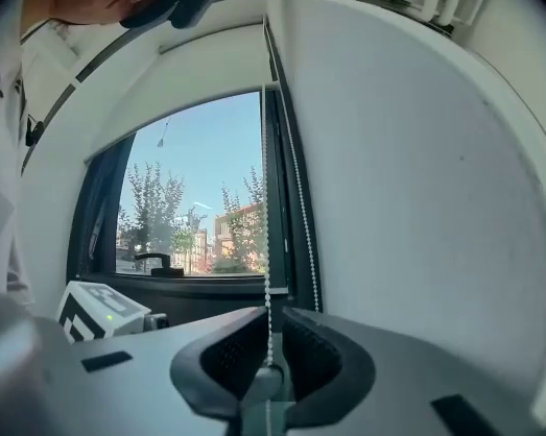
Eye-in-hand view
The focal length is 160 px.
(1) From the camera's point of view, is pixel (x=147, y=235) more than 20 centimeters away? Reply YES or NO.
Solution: YES
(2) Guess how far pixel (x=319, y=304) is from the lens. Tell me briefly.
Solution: I'd say 19.7 centimeters.
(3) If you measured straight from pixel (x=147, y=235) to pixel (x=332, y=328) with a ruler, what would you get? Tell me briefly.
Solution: Around 59.2 centimeters.
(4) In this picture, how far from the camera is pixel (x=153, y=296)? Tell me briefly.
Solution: Pixel (x=153, y=296) sits about 27.0 centimeters away.
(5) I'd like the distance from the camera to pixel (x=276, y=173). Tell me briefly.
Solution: 31.2 centimeters, roughly.
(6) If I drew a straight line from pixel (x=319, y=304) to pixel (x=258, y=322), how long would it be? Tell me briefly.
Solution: I get 14.9 centimeters.
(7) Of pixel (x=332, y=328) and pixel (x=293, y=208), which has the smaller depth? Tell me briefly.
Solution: Pixel (x=332, y=328).
